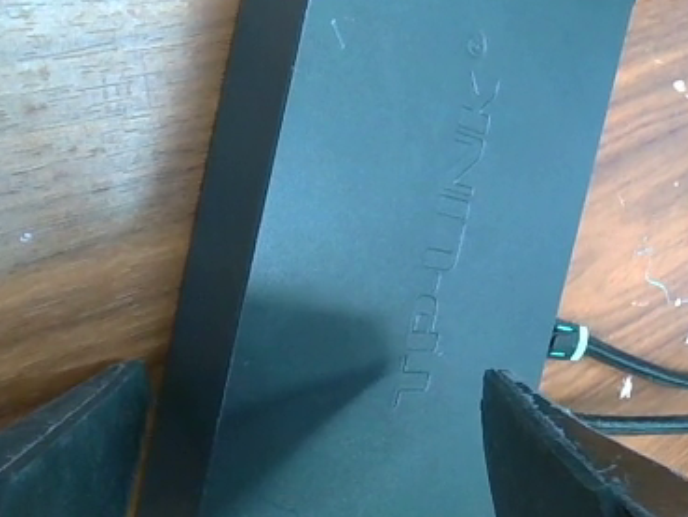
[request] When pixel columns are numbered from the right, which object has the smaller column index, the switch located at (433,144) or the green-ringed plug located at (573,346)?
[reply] The green-ringed plug
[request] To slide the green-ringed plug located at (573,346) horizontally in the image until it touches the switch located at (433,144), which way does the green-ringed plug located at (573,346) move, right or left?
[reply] Left
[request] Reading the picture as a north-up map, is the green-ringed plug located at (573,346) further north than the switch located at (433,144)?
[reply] No
